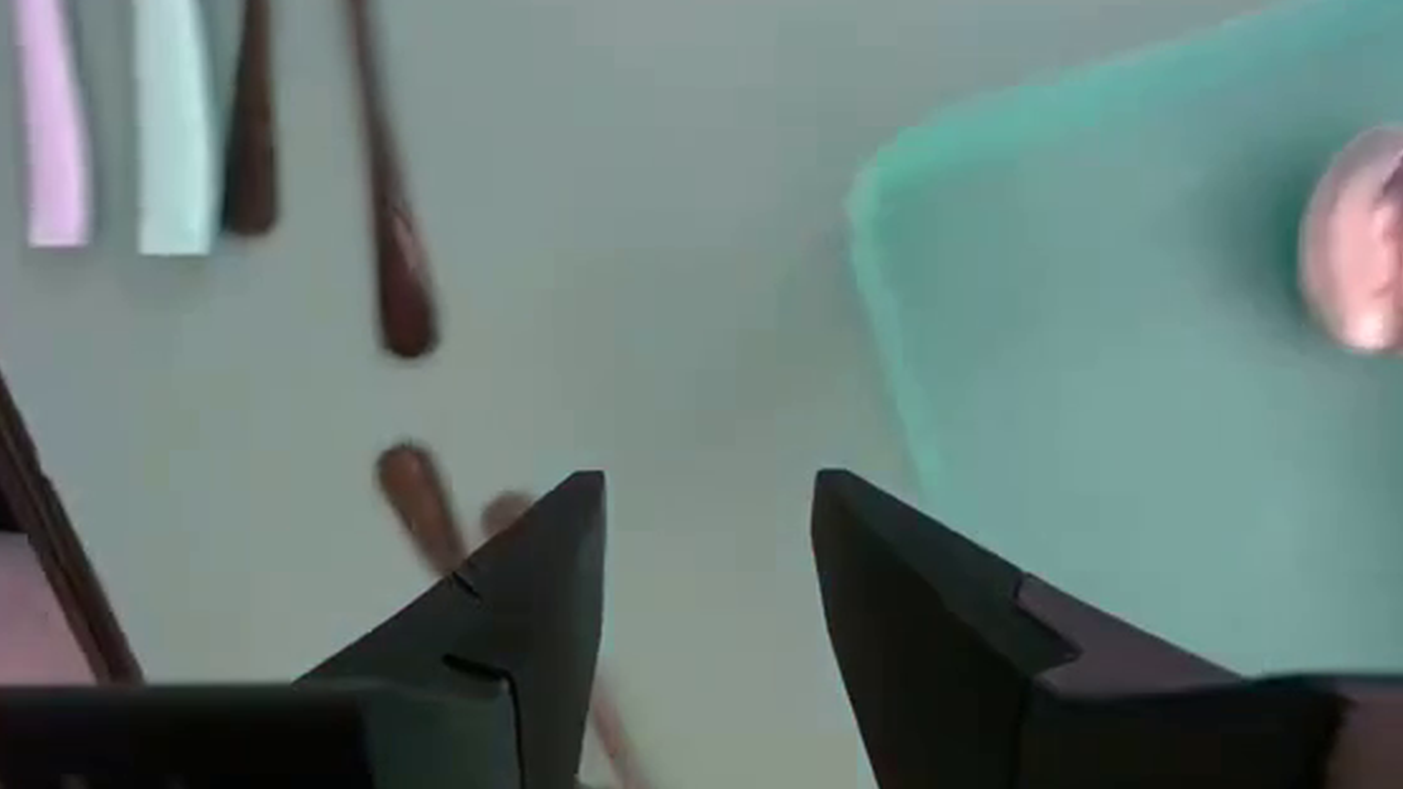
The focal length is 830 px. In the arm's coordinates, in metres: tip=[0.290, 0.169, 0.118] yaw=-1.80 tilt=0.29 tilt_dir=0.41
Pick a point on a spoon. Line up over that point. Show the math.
Spoon: pixel (1381, 228)
Going straight down, the gripper lands at: (767, 391)
Gap right in the picture ~ 0.144 m
Gap up in the picture ~ 0.043 m
Picture right, in the arm's axes = (cos(yaw), sin(yaw)) = (cos(-1.80), sin(-1.80)) = (-0.227, -0.974)
Picture up, in the arm's axes = (-sin(yaw), cos(yaw)) = (0.974, -0.227)
Move = gap right * picture right + gap up * picture up = 0.144 * (-0.227, -0.974) + 0.043 * (0.974, -0.227) = (0.009, -0.150) m
Goal = tip + move = (0.290, 0.169) + (0.009, -0.150) = (0.299, 0.019) m
Length of the move = sqrt(0.009**2 + (-0.150)**2) = 0.150 m
Lined up before the move (within 0.02 m)? 0.150 >= 0.02, so no
